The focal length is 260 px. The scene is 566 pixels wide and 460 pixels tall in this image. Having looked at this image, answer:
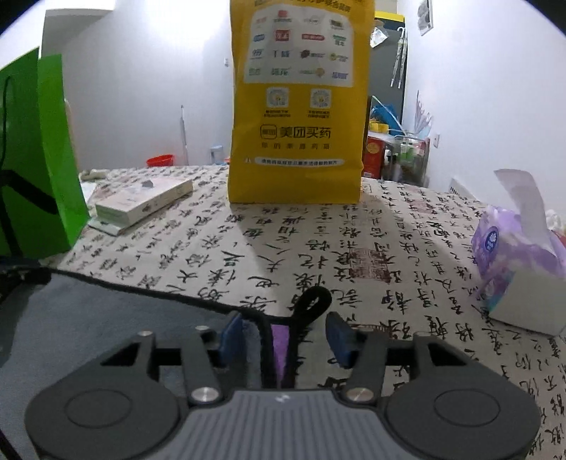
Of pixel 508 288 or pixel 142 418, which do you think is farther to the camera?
pixel 508 288

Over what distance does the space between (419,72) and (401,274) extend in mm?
2240

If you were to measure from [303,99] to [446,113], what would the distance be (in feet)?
4.685

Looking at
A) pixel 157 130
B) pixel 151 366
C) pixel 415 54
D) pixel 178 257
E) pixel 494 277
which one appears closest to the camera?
pixel 151 366

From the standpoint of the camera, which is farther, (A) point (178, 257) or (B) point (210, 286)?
(A) point (178, 257)

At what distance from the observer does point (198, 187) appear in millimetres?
402

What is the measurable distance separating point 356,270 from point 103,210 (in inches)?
13.17

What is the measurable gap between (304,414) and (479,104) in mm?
1286

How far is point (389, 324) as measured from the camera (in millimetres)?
177

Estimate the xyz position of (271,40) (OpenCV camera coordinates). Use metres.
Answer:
(-0.013, -0.216, 0.200)

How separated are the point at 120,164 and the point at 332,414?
10.330ft

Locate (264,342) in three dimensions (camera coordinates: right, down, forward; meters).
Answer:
(-0.012, 0.051, 0.147)

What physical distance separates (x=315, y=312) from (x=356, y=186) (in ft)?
0.712

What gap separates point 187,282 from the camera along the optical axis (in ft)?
0.696

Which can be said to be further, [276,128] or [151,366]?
[276,128]

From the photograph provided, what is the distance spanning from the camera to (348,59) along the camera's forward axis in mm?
220

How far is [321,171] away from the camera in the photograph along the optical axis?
1.002 ft

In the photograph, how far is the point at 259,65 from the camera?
22.1cm

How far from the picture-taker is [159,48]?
183.0 centimetres

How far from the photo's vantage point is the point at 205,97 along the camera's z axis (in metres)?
2.231

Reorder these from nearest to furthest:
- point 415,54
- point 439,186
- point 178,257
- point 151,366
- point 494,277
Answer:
1. point 151,366
2. point 494,277
3. point 178,257
4. point 439,186
5. point 415,54

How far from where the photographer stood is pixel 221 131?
274.2cm

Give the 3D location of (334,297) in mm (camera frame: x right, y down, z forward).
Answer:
(38, 33, 201)
